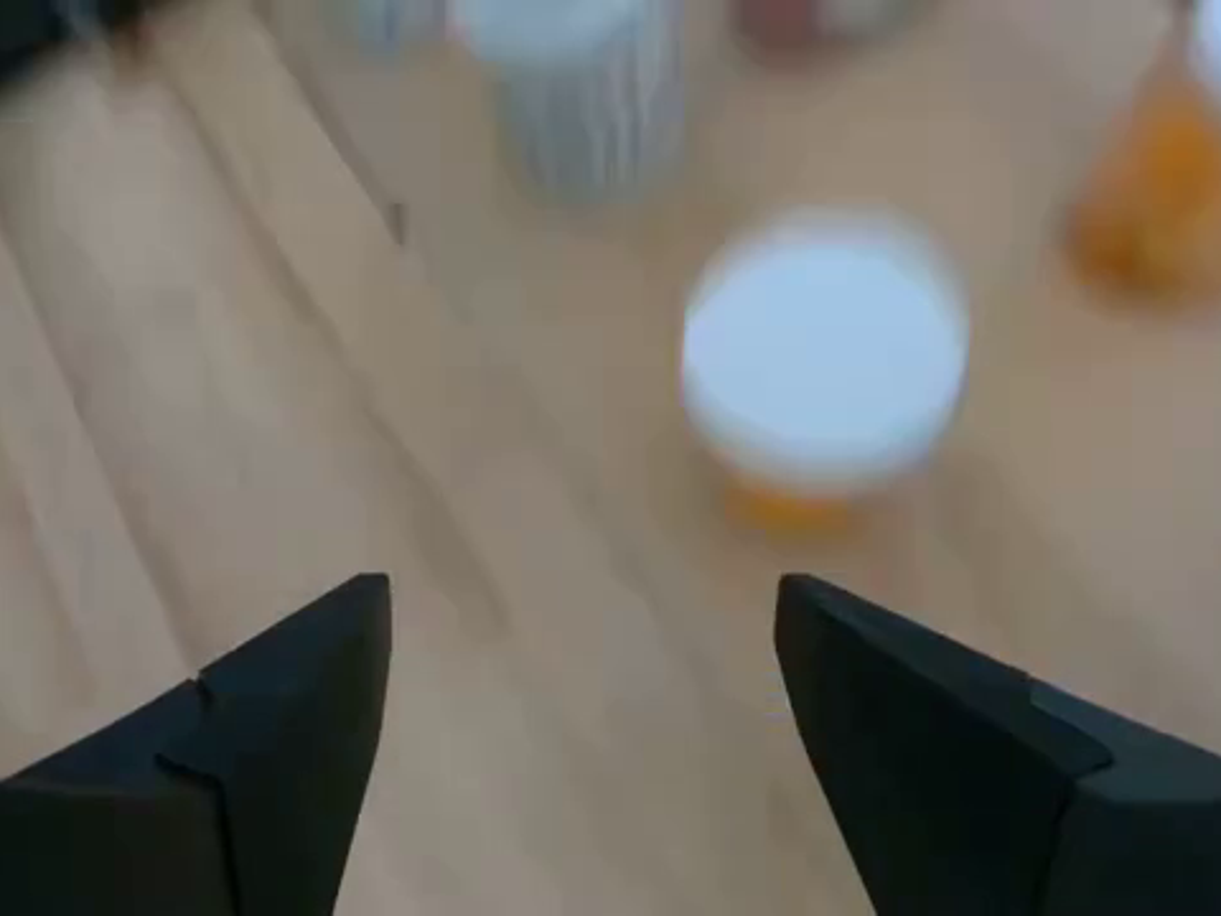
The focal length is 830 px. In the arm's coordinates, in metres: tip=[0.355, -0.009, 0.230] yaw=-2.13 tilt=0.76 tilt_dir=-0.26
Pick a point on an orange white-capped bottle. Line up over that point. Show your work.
Orange white-capped bottle: pixel (1209, 199)
Spot straight below the gripper: (702, 714)
Gap right in the picture ≈ 0.111 m
Gap up in the picture ≈ 0.080 m
Picture right, in the arm's axes = (cos(yaw), sin(yaw)) = (cos(-2.13), sin(-2.13)) = (-0.531, -0.848)
Picture up, in the arm's axes = (-sin(yaw), cos(yaw)) = (0.848, -0.531)
Move = gap right × picture right + gap up × picture up = 0.111 × (-0.531, -0.848) + 0.080 × (0.848, -0.531) = (0.009, -0.137) m
Goal = tip + move = (0.355, -0.009) + (0.009, -0.137) = (0.364, -0.146) m
Length of the move = √(0.009² + (-0.137)²) = 0.137 m
Lined up already (within 0.02 m)? 0.137 ≥ 0.02, so no
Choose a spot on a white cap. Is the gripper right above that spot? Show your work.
White cap: pixel (822, 360)
Spot straight below the gripper: (702, 714)
Gap right in the picture ≈ 0.036 m
Gap up in the picture ≈ 0.043 m
Picture right, in the arm's axes = (cos(yaw), sin(yaw)) = (cos(-2.13), sin(-2.13)) = (-0.531, -0.848)
Picture up, in the arm's axes = (-sin(yaw), cos(yaw)) = (0.848, -0.531)
Move = gap right × picture right + gap up × picture up = 0.036 × (-0.531, -0.848) + 0.043 × (0.848, -0.531) = (0.017, -0.053) m
Goal = tip + move = (0.355, -0.009) + (0.017, -0.053) = (0.372, -0.062) m
Length of the move = √(0.017² + (-0.053)²) = 0.056 m
Lined up (within 0.02 m)? 0.056 ≥ 0.02, so no
